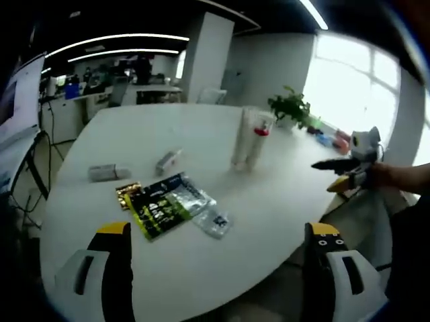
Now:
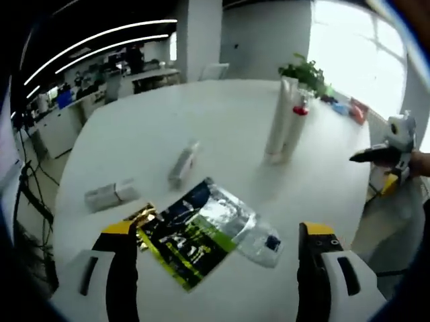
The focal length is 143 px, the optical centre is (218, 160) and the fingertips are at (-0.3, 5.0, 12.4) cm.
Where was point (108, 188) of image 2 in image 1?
[109, 166]
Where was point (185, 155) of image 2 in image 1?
[168, 155]
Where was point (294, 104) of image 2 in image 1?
[255, 126]
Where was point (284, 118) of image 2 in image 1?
[246, 136]
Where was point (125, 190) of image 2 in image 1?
[122, 170]
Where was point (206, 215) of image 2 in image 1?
[175, 195]
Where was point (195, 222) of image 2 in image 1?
[166, 198]
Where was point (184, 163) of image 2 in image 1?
[167, 160]
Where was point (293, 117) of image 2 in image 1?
[255, 136]
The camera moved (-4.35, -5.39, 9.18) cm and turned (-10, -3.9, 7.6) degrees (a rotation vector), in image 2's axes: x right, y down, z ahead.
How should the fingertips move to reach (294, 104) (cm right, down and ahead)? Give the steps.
Match in image 1: (255, 126)
Lens distortion: too large to triangulate
Estimated depth: about 23.6 cm
Right of the camera: about 15.0 cm
Down from the camera: about -10.8 cm
Offset = (right, down, depth) - fingertips = (15.0, -10.8, 23.6) - (-0.3, 5.0, 12.4) = (15.3, -15.8, 11.2) cm
Between the fingers? no
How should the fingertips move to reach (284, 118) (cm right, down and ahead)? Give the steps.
Match in image 1: (246, 136)
Lens distortion: too large to triangulate
Estimated depth: about 22.8 cm
Right of the camera: about 11.9 cm
Down from the camera: about -7.5 cm
Offset = (right, down, depth) - fingertips = (11.9, -7.5, 22.8) - (-0.3, 5.0, 12.4) = (12.2, -12.5, 10.4) cm
Between the fingers? no
